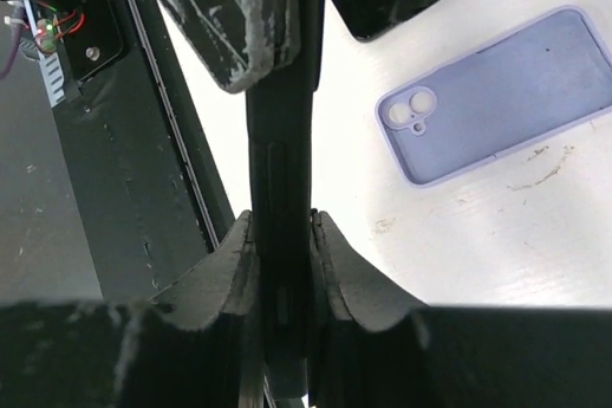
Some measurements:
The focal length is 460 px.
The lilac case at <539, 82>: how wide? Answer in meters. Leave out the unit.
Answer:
0.074
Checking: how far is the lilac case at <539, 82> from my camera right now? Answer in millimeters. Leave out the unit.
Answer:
307
